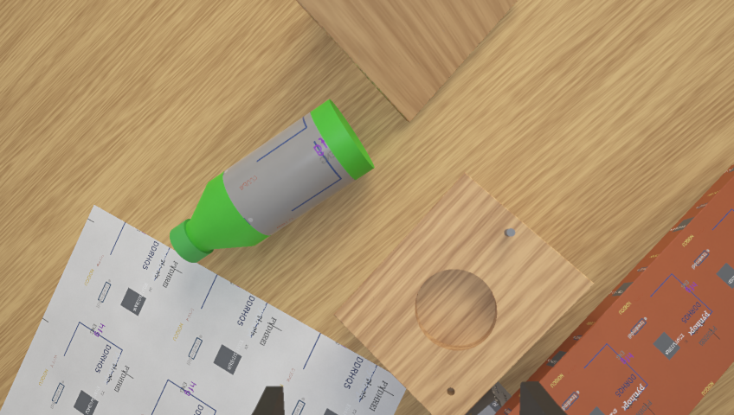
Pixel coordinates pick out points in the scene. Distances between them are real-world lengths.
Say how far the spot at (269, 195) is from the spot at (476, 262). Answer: ~134 millimeters
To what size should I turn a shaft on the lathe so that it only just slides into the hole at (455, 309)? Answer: ~44 millimeters
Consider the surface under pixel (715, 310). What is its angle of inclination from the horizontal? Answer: ~15°
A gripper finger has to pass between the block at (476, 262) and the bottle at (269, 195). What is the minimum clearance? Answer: ~50 millimeters
